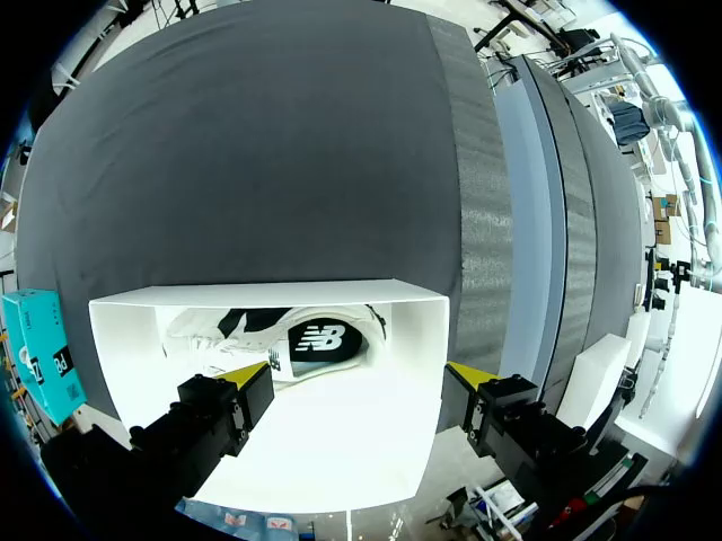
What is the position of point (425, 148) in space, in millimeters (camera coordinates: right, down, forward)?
(104, -200, 323)

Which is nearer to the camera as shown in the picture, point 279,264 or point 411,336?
point 411,336

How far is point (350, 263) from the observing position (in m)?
0.317

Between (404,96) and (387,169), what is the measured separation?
5.92 inches

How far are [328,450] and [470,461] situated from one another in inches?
15.06

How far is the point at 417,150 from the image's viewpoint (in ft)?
1.053

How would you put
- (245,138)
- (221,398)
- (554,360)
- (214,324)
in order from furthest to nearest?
(554,360)
(245,138)
(214,324)
(221,398)

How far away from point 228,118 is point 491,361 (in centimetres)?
62.2

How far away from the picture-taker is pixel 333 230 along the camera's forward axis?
0.309 m

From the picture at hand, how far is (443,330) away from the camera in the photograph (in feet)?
0.649

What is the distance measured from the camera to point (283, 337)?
21.3cm

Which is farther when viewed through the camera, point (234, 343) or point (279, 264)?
point (279, 264)

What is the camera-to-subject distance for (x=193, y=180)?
0.261 m

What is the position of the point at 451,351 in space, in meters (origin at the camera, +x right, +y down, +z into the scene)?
(0.156, 0.126, 0.367)

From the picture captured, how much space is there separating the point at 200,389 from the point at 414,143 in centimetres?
38.0

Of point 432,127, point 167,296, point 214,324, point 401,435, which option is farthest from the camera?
point 432,127

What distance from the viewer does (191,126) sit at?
24.6 centimetres

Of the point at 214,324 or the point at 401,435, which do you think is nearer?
the point at 214,324

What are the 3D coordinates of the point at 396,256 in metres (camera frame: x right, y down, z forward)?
(0.052, -0.028, 0.329)

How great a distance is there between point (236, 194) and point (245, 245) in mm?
72

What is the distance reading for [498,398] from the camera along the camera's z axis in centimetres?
6.2

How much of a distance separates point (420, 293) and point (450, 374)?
4.84 inches

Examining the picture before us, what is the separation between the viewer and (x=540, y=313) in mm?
504
